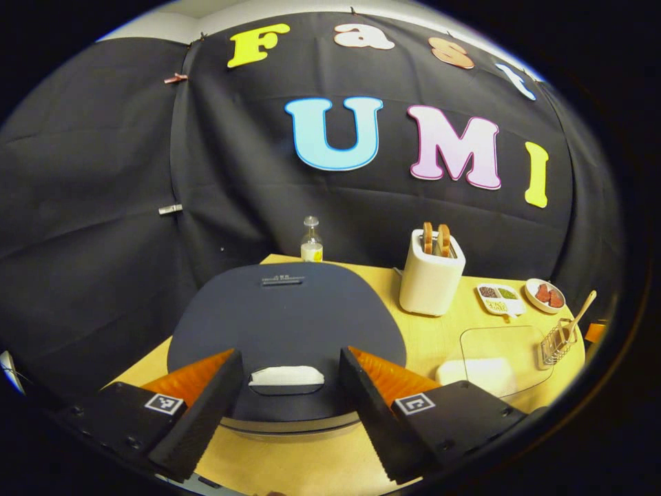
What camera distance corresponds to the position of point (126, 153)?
454 millimetres

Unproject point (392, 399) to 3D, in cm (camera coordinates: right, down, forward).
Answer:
(3.3, 7.8, 7.7)

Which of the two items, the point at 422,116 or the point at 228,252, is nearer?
the point at 422,116

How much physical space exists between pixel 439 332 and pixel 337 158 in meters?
0.641

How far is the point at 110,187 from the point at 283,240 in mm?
691

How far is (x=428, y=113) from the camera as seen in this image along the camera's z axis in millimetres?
554

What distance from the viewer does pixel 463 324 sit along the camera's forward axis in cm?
43.7

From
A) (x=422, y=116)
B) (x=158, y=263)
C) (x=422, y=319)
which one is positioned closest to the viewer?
(x=422, y=319)

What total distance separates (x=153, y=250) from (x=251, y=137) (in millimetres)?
623

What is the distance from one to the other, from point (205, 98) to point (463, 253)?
1.228 meters

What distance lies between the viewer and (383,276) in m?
0.679

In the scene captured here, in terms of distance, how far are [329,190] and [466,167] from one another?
50.0 cm

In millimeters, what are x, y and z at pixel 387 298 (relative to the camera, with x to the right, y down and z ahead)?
(155, 150, 561)

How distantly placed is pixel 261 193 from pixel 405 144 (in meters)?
0.542

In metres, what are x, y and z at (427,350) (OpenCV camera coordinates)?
(0.207, 0.232, 0.375)

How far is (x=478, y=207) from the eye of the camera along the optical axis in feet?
2.089

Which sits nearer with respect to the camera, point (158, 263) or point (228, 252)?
point (158, 263)

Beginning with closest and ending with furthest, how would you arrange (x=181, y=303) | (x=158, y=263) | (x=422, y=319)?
(x=422, y=319) < (x=158, y=263) < (x=181, y=303)

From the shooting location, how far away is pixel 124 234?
0.514 metres

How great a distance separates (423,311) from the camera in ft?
1.543

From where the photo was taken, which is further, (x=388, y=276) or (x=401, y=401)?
(x=388, y=276)

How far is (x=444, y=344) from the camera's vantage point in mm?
392

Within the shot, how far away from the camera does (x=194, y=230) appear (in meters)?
0.798
